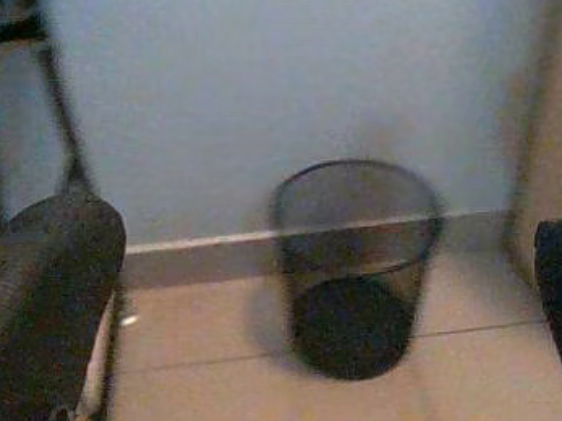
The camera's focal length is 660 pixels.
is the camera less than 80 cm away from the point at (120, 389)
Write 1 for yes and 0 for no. 0
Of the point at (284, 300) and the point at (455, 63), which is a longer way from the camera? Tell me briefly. The point at (284, 300).
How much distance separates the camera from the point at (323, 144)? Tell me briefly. It's about 102.6 cm away.
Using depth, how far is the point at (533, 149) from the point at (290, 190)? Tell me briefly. About 38.7 cm.
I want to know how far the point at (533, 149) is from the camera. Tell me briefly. Depth: 103.2 cm.
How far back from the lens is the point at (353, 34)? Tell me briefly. Looks like 92.0 cm.
